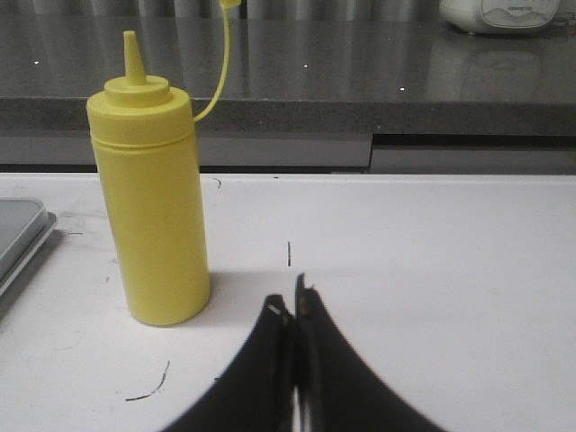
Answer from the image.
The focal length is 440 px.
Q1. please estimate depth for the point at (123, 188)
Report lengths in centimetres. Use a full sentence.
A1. The point at (123, 188) sits 25.2 centimetres from the camera.

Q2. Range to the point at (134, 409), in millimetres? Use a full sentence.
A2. In this image, the depth of the point at (134, 409) is roughly 268 millimetres.

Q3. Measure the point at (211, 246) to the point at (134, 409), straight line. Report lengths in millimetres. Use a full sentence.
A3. Going straight from the point at (211, 246) to the point at (134, 409) covers 170 millimetres.

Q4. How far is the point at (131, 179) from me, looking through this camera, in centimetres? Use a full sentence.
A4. From where the picture was taken, the point at (131, 179) is about 24.8 centimetres away.

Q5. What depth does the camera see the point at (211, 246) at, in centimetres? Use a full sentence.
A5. From the lens, the point at (211, 246) is about 41.4 centimetres away.

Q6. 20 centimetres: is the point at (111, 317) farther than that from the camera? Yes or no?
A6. yes

